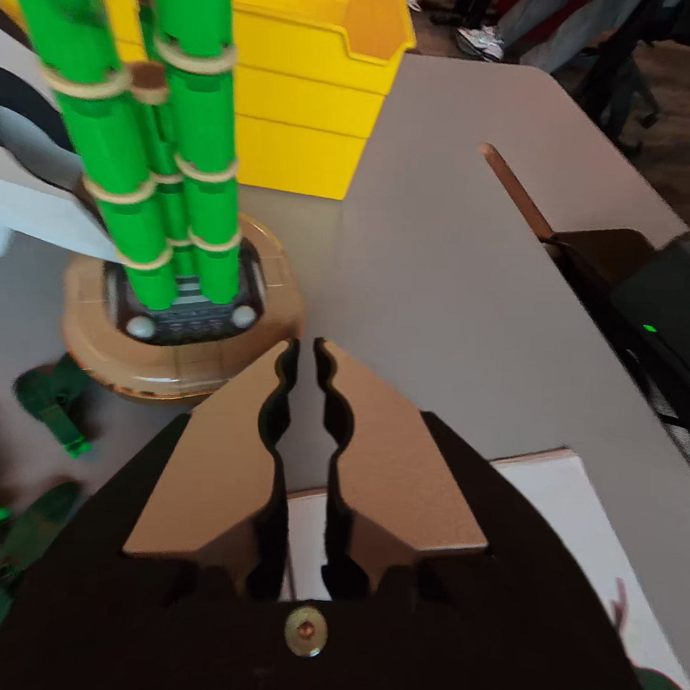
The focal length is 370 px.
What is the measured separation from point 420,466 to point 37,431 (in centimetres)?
17.2

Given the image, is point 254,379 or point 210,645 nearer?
point 210,645

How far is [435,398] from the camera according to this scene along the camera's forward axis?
0.217m

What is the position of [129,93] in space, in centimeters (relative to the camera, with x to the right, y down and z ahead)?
(-4.9, -5.6, 8.4)

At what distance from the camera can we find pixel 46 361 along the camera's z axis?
17.0 centimetres

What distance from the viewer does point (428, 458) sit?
0.082 metres

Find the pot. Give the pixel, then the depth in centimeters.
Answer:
(177, 367), 13.2 centimeters

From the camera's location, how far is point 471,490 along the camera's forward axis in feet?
0.247

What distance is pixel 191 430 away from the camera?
85 mm

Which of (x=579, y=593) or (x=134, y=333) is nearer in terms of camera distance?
(x=579, y=593)

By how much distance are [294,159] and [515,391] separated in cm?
20.5

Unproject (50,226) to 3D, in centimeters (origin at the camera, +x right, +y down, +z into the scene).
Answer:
(-11.0, -4.3, 13.2)

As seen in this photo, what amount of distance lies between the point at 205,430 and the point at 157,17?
0.274 feet

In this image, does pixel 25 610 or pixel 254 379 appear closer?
pixel 25 610

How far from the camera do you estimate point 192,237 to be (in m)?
0.119

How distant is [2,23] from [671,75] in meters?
4.048

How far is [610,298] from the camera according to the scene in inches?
11.62

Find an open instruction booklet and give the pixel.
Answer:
(539, 505)

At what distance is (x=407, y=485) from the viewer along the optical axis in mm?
75
